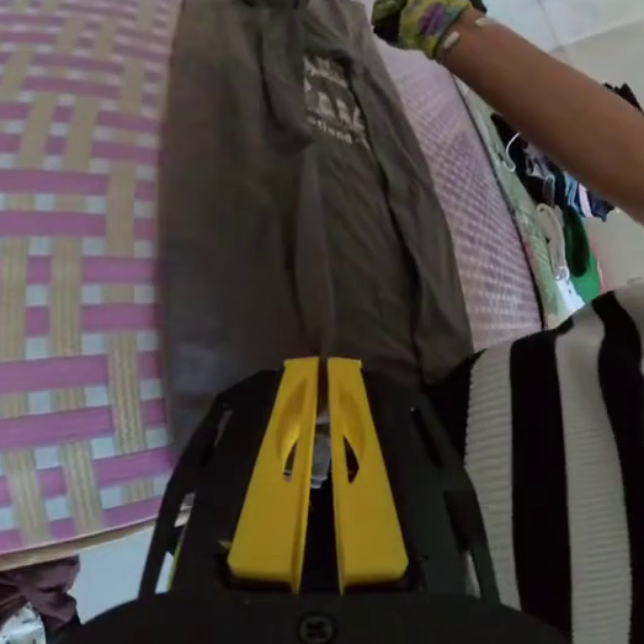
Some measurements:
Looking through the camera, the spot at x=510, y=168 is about 76.5 centimetres away.
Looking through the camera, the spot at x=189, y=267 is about 18.8 centimetres away.
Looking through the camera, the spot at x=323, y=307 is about 24.7 centimetres away.
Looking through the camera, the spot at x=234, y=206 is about 21.8 centimetres away.
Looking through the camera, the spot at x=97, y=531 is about 12.4 centimetres away.
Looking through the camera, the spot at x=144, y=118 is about 18.6 centimetres away.
